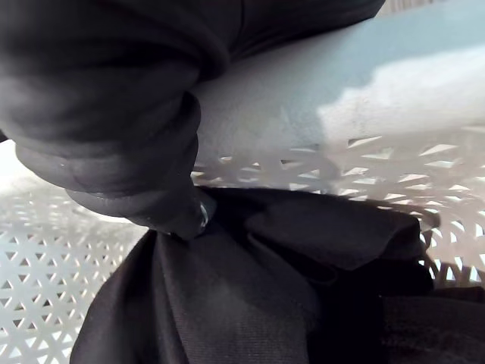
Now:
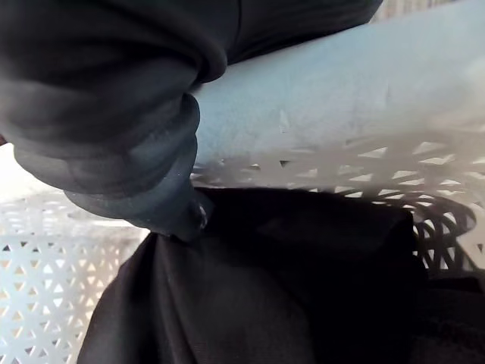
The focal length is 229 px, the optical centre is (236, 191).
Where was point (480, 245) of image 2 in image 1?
out of view
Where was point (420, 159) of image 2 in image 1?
moved
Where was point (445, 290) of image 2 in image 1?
on the gripper
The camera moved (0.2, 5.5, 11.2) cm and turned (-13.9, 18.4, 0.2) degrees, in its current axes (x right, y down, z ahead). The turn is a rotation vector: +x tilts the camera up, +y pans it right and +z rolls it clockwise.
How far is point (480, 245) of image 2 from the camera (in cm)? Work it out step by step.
In image 1: out of view, so can't triangulate
Depth ≈ 9.1 cm
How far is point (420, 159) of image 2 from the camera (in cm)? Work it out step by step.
In image 1: it moved, so can't triangulate
Depth ≈ 8.2 cm
